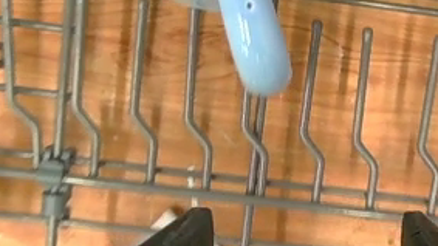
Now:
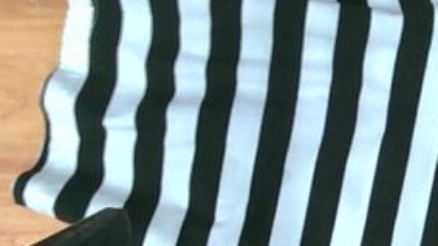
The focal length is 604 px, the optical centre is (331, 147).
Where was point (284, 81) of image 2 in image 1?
out of view
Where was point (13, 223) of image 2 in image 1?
out of view
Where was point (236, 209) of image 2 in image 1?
out of view
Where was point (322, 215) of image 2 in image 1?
out of view
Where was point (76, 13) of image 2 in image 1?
out of view
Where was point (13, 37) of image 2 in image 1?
out of view
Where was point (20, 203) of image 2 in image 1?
out of view
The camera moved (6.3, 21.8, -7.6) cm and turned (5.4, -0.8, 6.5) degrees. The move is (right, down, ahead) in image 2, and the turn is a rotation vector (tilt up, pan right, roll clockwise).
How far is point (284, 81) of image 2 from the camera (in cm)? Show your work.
Match in image 1: out of view, so can't triangulate
Depth by eye ≈ 37.4 cm
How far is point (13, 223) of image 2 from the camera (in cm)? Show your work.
Match in image 1: out of view, so can't triangulate
Depth by eye ≈ 39.2 cm
